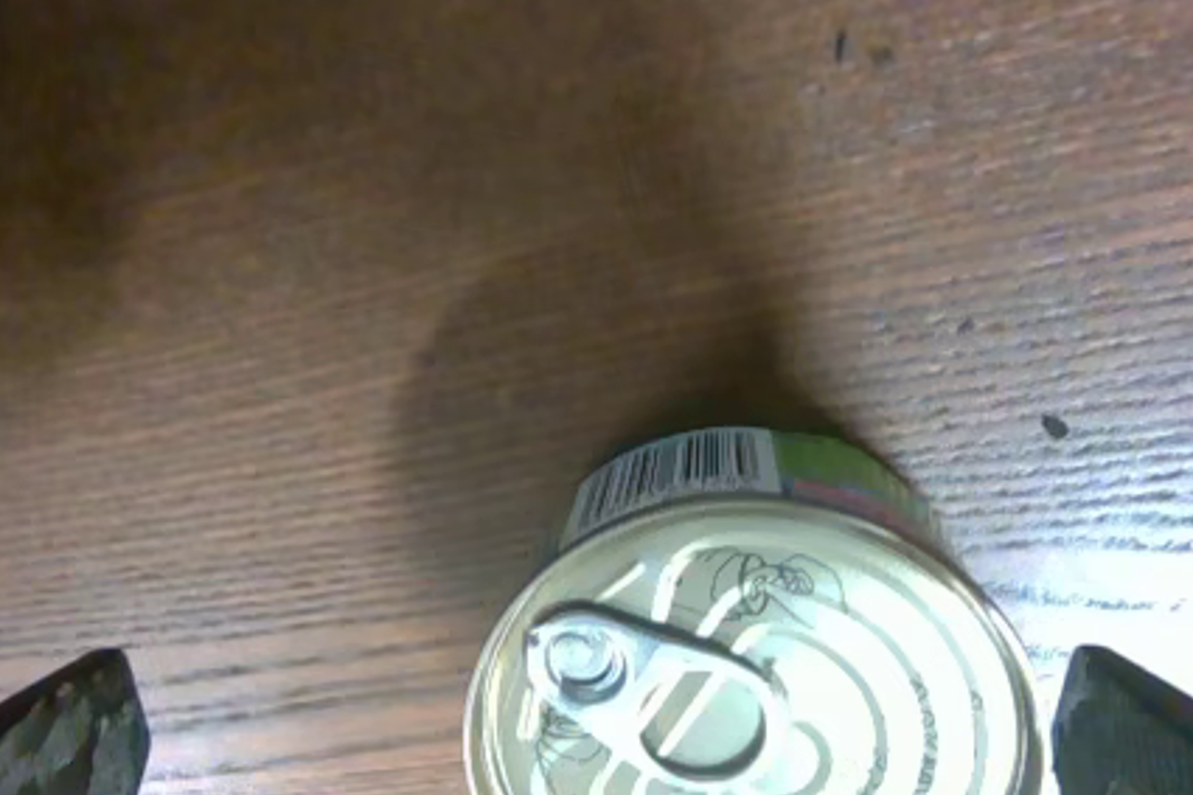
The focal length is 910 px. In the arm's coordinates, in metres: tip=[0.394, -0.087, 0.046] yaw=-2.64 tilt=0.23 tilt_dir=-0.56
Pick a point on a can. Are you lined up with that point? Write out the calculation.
Can: at (748, 703)
Going straight down, the gripper lands at: (627, 593)
Offset right in the image ≈ 0.016 m
Offset up in the image ≈ -0.015 m
Image right, in the arm's axes = (cos(yaw), sin(yaw)) = (cos(-2.64), sin(-2.64)) = (-0.877, -0.481)
Image up, in the arm's axes = (-sin(yaw), cos(yaw)) = (0.481, -0.877)
Move = offset right · image right + offset up · image up = 0.016 · (-0.877, -0.481) + (-0.015) · (0.481, -0.877) = (-0.021, 0.005) m
Goal = tip + move = (0.394, -0.087) + (-0.021, 0.005) = (0.373, -0.082) m
Distance to move = √((-0.021)² + 0.005²) = 0.022 m
Lined up (within 0.02 m)? 0.022 ≥ 0.02, so no
